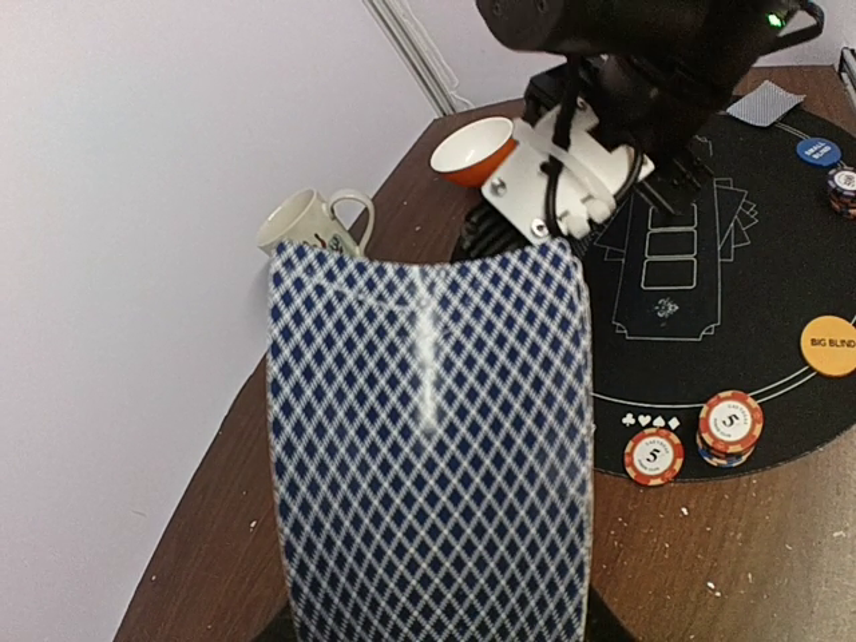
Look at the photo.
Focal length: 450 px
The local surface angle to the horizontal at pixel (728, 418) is 1 degree.
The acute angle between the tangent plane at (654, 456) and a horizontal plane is 1 degree.
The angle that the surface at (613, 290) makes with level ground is 1 degree.
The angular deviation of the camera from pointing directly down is 51 degrees.
